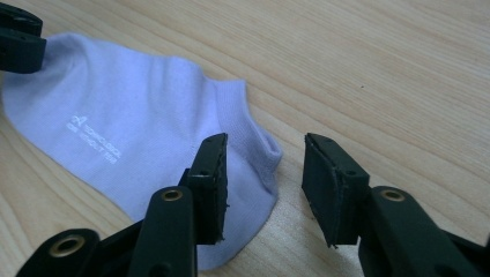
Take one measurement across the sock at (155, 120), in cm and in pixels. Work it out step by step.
True span: about 8.1 cm
Opposite edges: (101, 192), (198, 65)
Span in pixels = sqrt((198 - 101)^2 + (192 - 65)^2) = 160 px
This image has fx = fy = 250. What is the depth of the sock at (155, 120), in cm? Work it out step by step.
Depth = focal length * true span / span in pixels = 250 * 8.1 / 160 = 12.7 cm
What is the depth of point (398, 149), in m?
0.119
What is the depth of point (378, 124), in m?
0.127
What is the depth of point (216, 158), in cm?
8.0
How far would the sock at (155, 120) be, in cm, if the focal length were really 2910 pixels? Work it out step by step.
Depth = focal length * true span / span in pixels = 2910 * 8.1 / 160 = 147.3 cm
